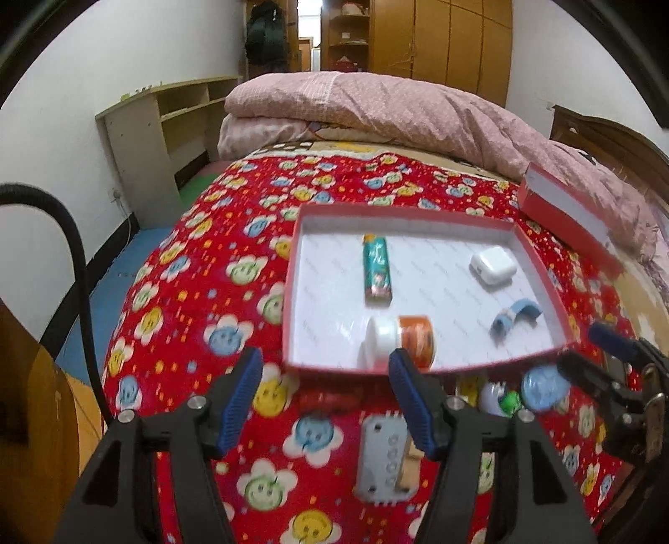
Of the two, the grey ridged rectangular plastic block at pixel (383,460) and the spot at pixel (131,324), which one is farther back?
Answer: The spot at pixel (131,324)
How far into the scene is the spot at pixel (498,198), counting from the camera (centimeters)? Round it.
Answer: 41 cm
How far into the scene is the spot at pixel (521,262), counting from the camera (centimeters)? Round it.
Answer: 25 cm
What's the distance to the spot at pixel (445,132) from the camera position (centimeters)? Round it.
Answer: 56 cm
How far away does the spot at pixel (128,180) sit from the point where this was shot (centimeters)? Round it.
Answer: 97 cm
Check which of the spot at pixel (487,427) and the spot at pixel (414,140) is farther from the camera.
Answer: The spot at pixel (414,140)
